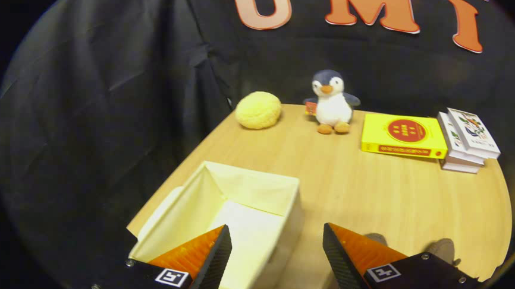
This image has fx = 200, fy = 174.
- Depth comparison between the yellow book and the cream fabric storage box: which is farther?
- The yellow book.
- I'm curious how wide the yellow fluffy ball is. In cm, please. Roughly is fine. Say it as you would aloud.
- Seventeen centimetres.
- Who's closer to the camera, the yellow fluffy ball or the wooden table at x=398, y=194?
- The wooden table.
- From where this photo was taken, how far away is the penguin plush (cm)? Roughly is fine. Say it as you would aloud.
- Fifty-nine centimetres.
